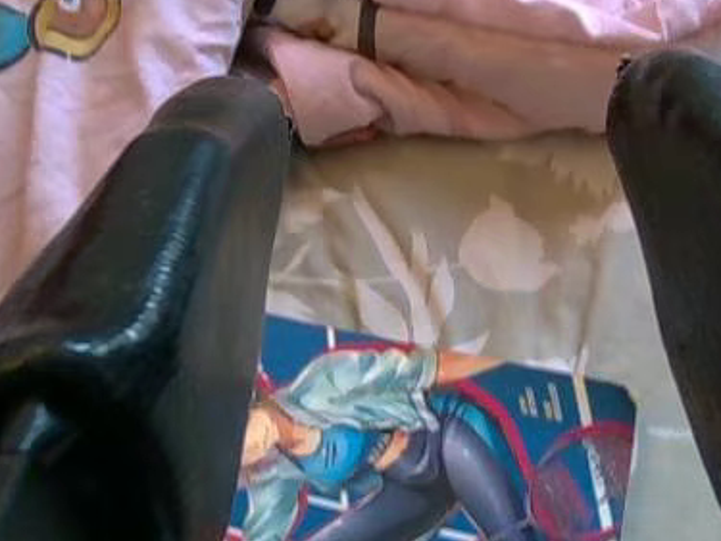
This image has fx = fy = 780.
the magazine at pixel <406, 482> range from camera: 33.9 cm
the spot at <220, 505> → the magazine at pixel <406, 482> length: 26.9 cm
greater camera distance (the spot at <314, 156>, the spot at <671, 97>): the spot at <314, 156>
